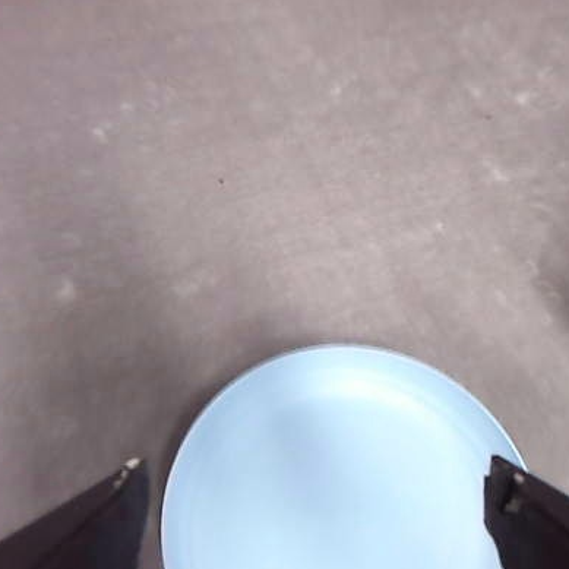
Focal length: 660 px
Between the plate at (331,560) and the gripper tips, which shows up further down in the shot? The plate at (331,560).
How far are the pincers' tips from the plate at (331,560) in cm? Approx. 24 cm.
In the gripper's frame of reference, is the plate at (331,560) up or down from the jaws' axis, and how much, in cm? 16 cm down.
